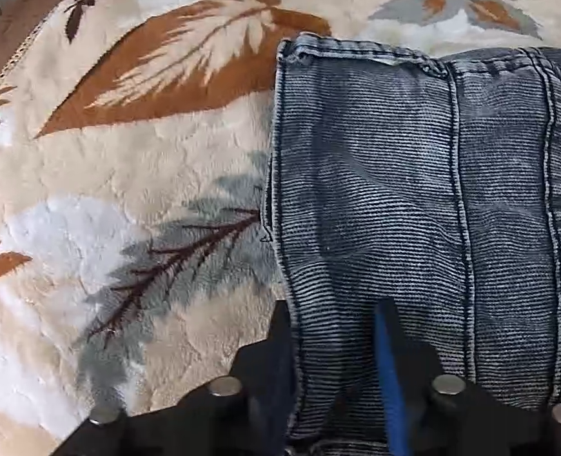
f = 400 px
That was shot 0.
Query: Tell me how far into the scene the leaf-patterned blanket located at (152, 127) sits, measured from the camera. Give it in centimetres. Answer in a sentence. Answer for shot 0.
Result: That's 17.9 centimetres.
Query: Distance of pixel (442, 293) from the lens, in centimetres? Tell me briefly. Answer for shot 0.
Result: 11.3 centimetres, roughly.
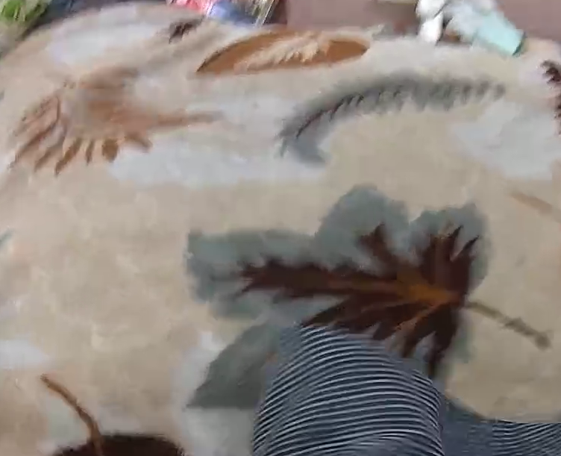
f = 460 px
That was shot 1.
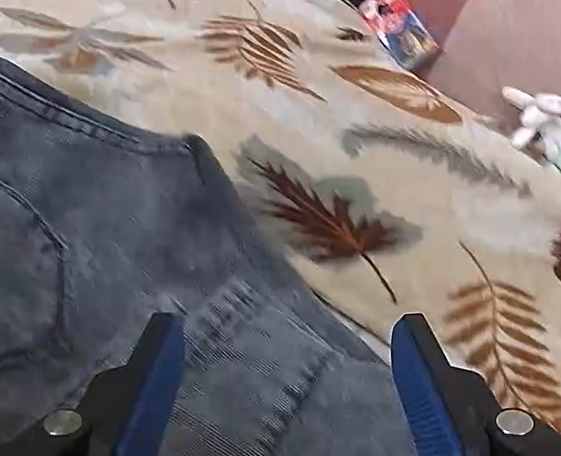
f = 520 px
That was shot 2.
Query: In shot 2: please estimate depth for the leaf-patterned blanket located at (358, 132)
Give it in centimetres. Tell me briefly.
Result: Around 46.0 centimetres.
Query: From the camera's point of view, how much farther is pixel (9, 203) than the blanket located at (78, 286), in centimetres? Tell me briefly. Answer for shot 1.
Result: Just about 4.3 centimetres.
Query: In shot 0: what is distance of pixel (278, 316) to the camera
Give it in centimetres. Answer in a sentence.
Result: That's 11.1 centimetres.
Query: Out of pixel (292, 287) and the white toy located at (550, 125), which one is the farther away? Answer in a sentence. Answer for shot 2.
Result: That would be the white toy located at (550, 125).
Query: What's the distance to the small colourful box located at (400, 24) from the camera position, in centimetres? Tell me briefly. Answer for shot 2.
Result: Maybe 63.2 centimetres.
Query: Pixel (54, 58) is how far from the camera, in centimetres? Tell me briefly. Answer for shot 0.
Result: Roughly 21.4 centimetres.
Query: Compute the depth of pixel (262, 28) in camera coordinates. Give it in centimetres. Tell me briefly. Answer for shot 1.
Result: 44.9 centimetres.
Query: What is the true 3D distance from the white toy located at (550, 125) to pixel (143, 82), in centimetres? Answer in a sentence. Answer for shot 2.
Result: My estimate is 50.0 centimetres.
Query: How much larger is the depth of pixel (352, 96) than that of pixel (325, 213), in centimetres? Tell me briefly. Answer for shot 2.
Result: Something like 14.7 centimetres.
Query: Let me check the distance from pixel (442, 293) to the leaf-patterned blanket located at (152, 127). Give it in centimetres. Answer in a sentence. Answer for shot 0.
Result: That's roughly 14.6 centimetres.
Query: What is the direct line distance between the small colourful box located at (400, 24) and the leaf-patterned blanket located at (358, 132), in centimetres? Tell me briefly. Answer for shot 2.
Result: Close to 26.6 centimetres.
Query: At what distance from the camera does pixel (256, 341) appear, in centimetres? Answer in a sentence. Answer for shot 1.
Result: The depth is 17.0 centimetres.
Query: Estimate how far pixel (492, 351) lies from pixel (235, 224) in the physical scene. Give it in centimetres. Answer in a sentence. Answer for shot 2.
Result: My estimate is 19.9 centimetres.
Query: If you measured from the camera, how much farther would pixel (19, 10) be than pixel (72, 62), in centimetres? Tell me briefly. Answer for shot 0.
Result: About 4.7 centimetres.
